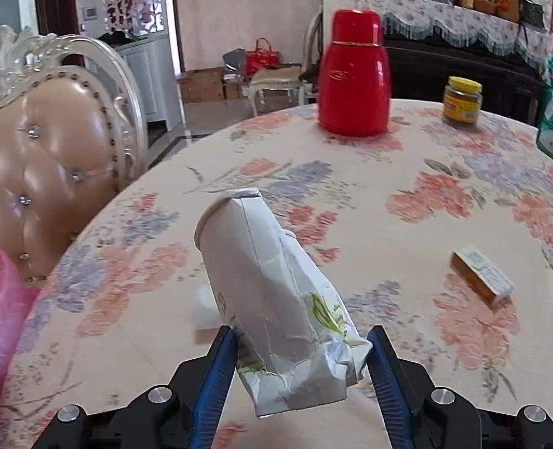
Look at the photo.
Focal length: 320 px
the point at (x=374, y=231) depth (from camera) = 0.339 meters.
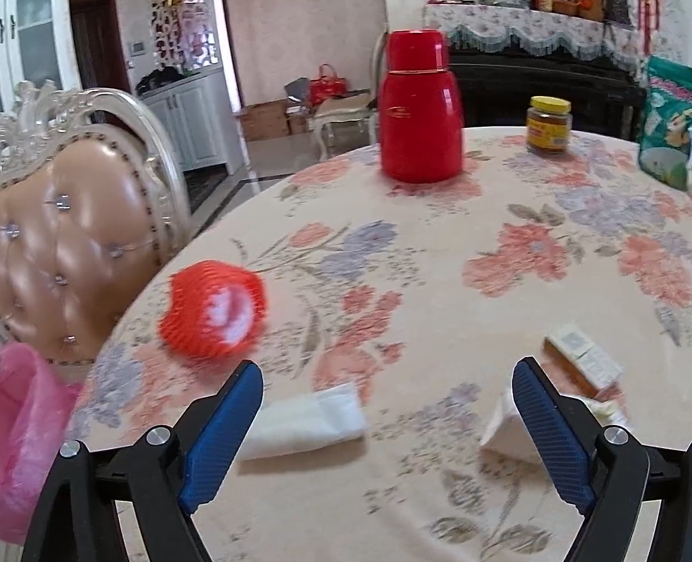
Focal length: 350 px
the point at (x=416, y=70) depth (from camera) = 0.424 meters.
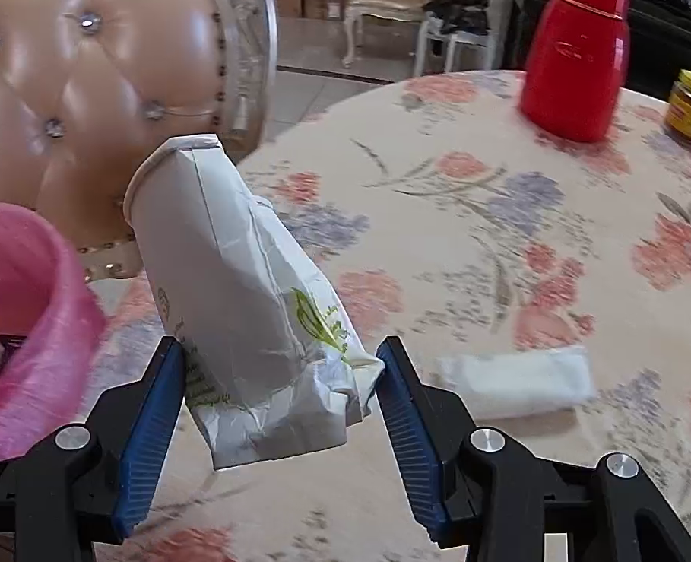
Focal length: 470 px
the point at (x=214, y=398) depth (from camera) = 0.103 meters.
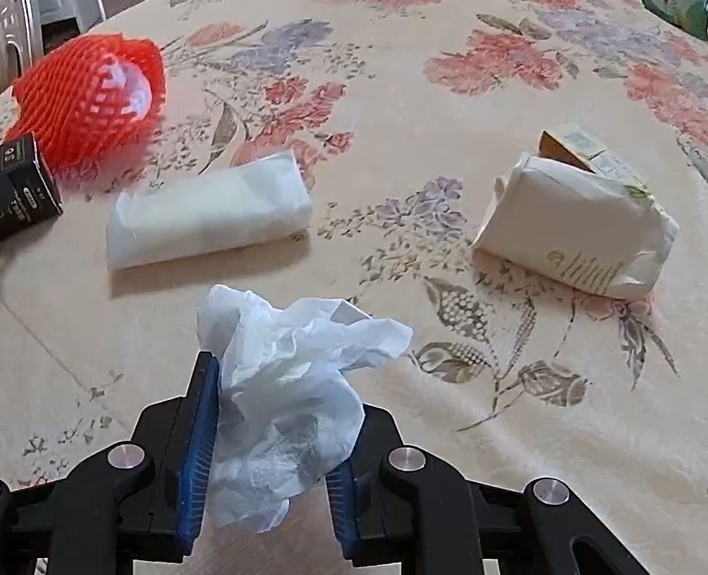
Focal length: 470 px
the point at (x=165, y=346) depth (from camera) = 0.180 meters.
